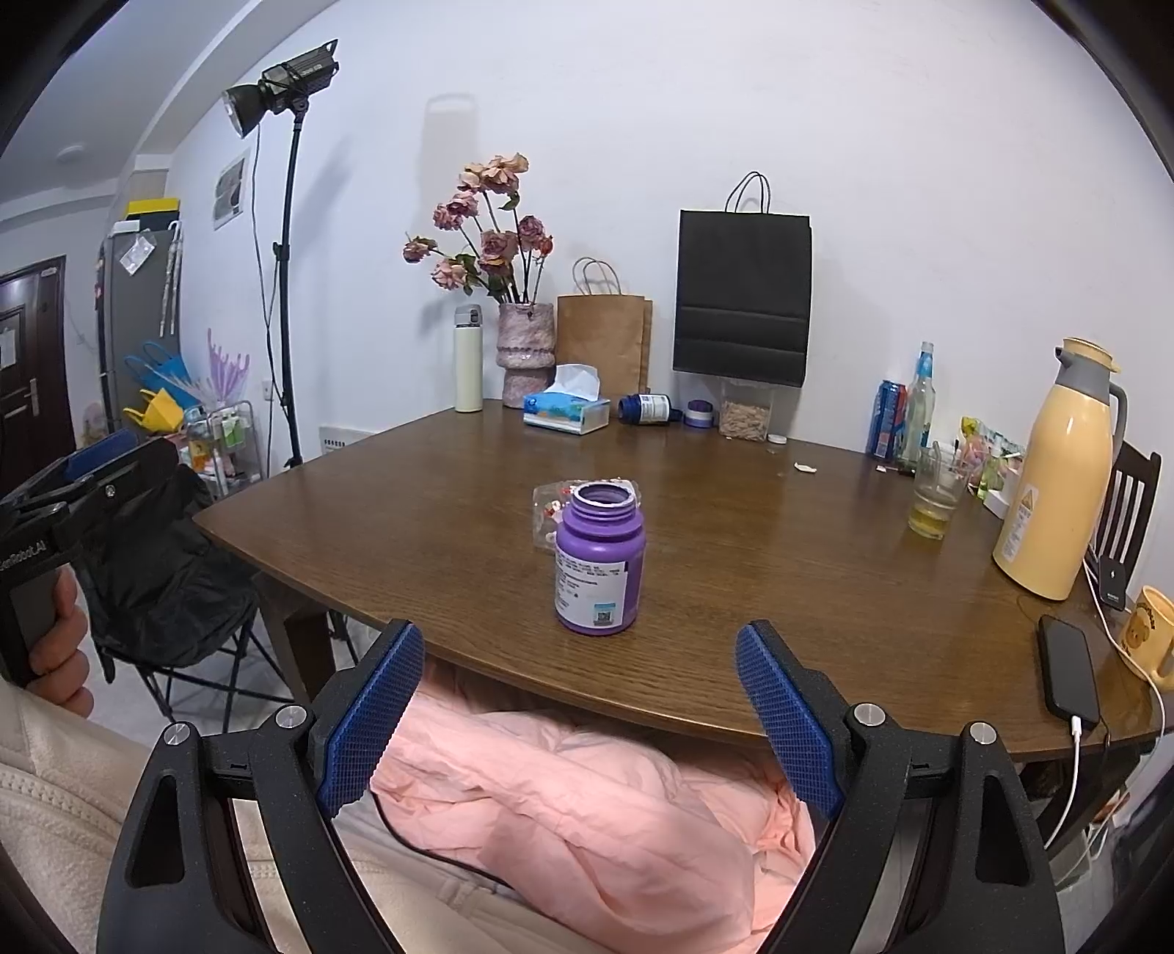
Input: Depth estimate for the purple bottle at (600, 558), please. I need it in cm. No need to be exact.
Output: 29 centimeters
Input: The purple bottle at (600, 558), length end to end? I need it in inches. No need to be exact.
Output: 4 inches
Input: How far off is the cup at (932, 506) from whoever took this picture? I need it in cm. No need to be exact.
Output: 46 centimeters
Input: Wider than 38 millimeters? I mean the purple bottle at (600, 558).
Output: yes
